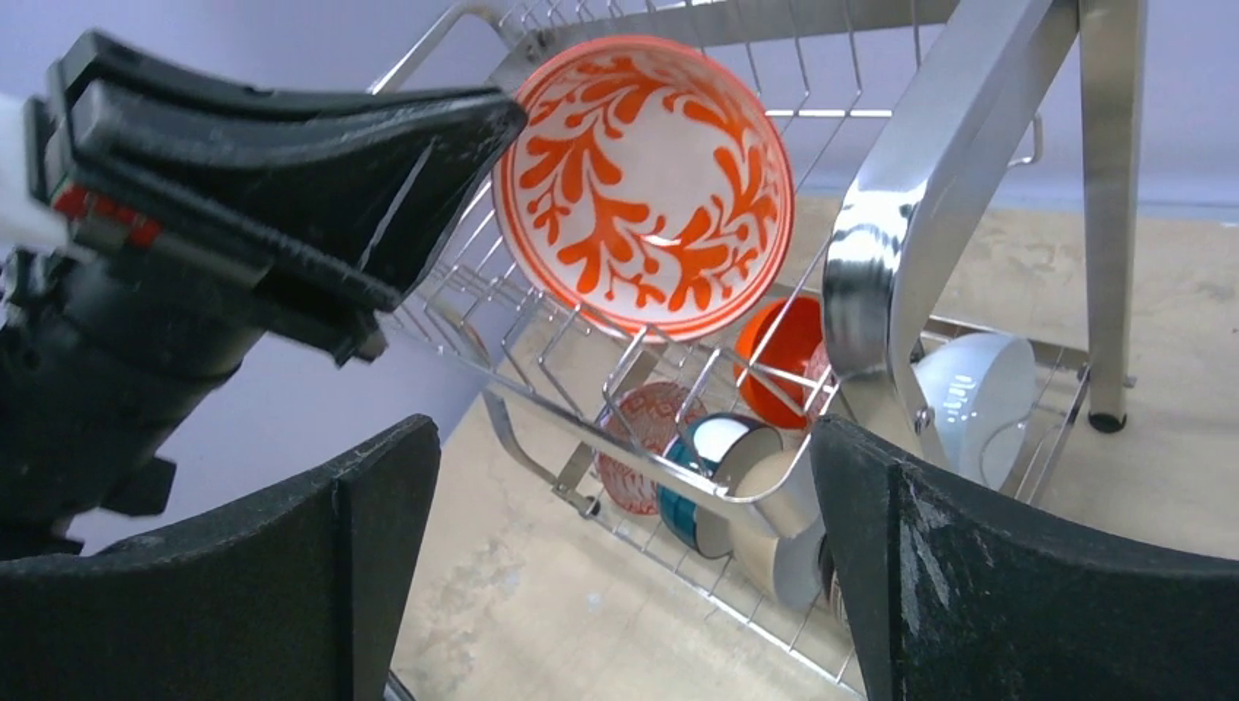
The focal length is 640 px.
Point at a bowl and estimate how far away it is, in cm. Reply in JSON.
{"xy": [647, 189], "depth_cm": 26.4}
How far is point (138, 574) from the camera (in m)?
0.058
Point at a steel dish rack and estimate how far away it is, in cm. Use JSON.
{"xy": [935, 145], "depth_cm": 15.0}
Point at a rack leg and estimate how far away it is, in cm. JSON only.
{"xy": [1108, 88], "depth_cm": 25.8}
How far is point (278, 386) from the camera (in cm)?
72.7
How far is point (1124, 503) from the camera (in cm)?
44.0
